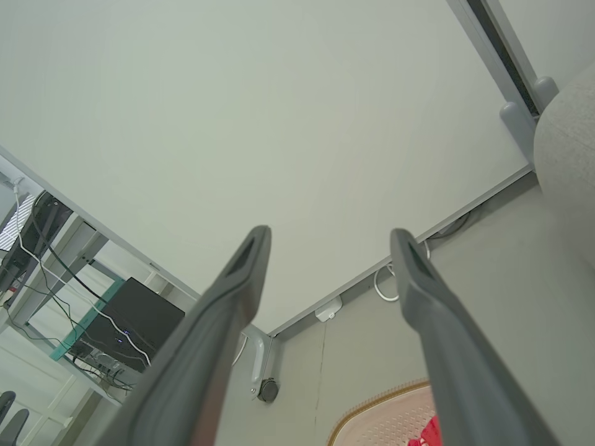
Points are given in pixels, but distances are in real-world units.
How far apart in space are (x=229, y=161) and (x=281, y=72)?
0.242 meters

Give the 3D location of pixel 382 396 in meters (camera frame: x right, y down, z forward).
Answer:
(0.136, 0.278, 0.471)

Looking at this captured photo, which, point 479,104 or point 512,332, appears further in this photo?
point 479,104

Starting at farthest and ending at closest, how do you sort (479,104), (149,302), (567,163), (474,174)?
(149,302)
(474,174)
(479,104)
(567,163)

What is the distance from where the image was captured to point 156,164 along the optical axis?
2.563 feet

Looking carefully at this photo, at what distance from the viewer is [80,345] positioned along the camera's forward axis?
174.5 cm

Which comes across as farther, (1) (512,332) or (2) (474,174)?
(2) (474,174)

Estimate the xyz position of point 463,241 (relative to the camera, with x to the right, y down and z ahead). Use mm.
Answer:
(448, 50, 772)

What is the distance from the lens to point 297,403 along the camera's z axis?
847 mm

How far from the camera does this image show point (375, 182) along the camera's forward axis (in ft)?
2.413

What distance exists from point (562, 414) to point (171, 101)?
36.22 inches

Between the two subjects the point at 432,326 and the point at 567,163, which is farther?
the point at 567,163

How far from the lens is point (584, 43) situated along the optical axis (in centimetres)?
52.5

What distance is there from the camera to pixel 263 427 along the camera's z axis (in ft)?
2.913

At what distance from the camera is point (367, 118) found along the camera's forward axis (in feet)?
2.163

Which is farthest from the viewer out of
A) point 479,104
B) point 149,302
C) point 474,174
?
point 149,302

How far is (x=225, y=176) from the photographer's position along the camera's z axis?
77.5 cm

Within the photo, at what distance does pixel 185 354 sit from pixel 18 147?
1.016 m

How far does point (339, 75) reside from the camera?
0.622 metres

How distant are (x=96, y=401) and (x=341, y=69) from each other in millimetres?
2949

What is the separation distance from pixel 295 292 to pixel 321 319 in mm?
144

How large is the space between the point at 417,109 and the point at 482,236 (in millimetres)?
373

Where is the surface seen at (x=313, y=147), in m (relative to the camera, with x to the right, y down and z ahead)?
(0.039, -0.178, 0.709)
